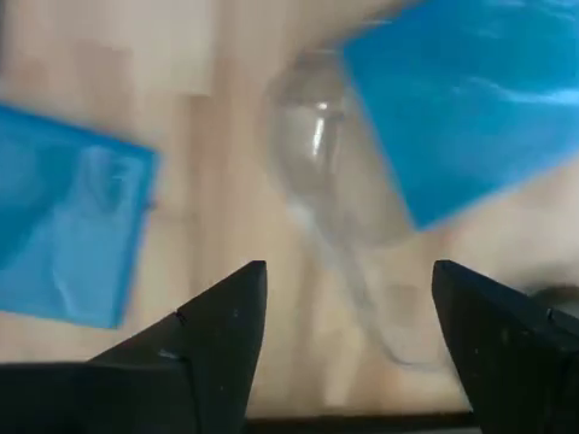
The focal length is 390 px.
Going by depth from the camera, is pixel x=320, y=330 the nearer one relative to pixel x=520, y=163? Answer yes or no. No
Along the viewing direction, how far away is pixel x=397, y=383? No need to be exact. About 349 mm from the camera.
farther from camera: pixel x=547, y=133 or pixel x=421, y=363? Pixel x=421, y=363 lies farther out.
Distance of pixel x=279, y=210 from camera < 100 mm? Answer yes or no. No
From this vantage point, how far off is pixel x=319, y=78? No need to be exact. About 232 mm.
